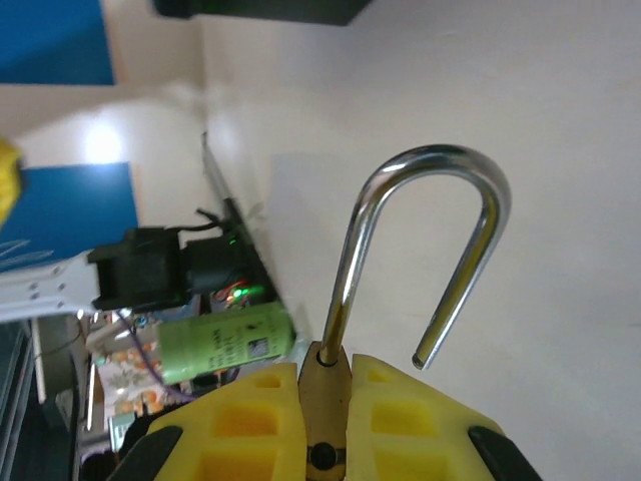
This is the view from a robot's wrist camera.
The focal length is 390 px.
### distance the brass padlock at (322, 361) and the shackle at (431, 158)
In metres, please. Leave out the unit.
0.051

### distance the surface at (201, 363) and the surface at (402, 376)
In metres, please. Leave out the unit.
0.265

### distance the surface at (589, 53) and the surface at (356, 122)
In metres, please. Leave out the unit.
0.112

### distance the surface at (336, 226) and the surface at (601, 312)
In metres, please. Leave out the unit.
0.149

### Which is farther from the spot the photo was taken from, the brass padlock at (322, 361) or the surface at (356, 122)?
surface at (356, 122)

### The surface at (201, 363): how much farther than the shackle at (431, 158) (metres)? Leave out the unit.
0.249

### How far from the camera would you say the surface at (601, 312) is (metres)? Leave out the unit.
0.092

